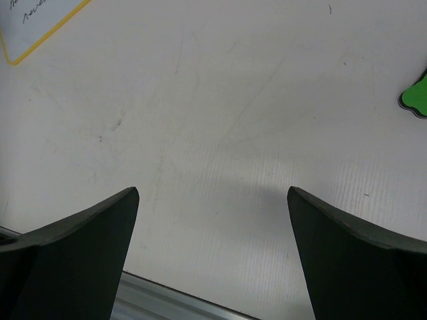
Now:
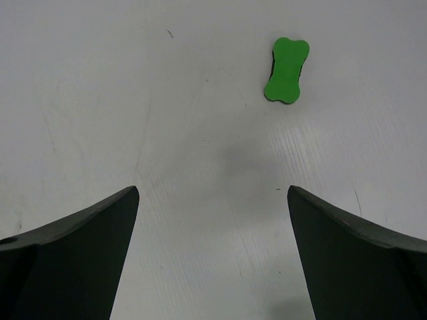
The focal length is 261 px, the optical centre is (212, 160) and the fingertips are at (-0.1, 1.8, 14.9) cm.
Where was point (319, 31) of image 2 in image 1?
out of view
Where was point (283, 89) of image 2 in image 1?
[424, 98]
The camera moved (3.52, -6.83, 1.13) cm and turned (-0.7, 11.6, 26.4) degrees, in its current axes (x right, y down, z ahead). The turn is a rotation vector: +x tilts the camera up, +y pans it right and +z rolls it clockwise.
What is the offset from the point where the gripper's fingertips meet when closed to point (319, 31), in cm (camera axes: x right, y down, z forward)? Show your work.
Match in image 1: out of view, so can't triangulate
Depth ≈ 30.3 cm
Right of the camera ≈ 12.6 cm
Down from the camera ≈ -15.2 cm
Offset = (right, down, depth) − fingertips = (12.6, -15.2, 30.3) − (-0.1, 1.8, 14.9) = (12.7, -17.0, 15.4) cm
Between the fingers? no
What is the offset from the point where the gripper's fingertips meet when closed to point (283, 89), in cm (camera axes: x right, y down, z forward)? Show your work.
Match in image 1: (424, 98)
Lens distortion: small
Without the rotation = (424, 98) rotated by (0.7, -11.6, -26.4) degrees = (307, 35)
Parallax in y = 35 − 89 = -54 px
Pixels from centre = 35 − 160 = -125 px
Depth = (focal length × move down − pixels from centre × move ahead) ÷ parallax = (261 × (-6.83) − (-125) × 1.13) ÷ (-54) = (-1782.63 − (-141.25)) ÷ (-54) = -1641.38 ÷ (-54) = 30.4 cm
Right of the camera = (x − centre x) × depth ÷ focal length = (283 − 212) × 30.4 ÷ 261 = 8.3 cm
Down from the camera = (y − centre y) × depth ÷ focal length = (89 − 160) × 30.4 ÷ 261 = -8.3 cm
Offset = (right, down, depth) − fingertips = (8.3, -8.3, 30.4) − (-0.1, 1.8, 14.9) = (8.4, -10.1, 15.5) cm
Between the fingers? no
